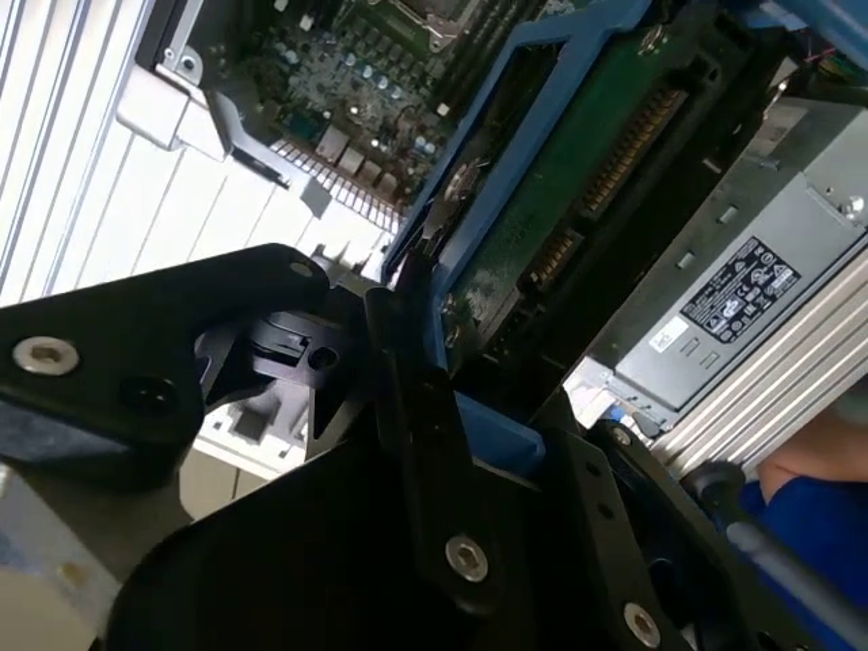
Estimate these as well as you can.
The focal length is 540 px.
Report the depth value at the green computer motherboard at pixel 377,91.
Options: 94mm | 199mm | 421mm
421mm
